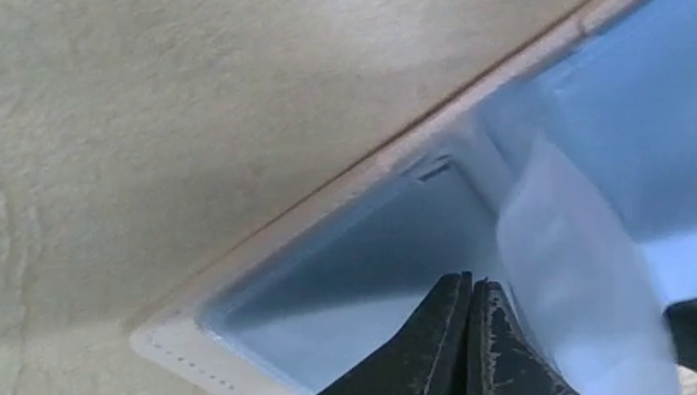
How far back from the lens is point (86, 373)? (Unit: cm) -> About 15.2 cm.
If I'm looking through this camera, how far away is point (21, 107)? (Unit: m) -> About 0.114 m.
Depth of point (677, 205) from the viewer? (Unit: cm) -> About 16.5 cm.
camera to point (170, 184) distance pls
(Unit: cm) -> About 12.9 cm.
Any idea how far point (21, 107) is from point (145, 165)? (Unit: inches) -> About 0.8 in.
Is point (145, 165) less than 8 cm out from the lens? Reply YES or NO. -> NO.
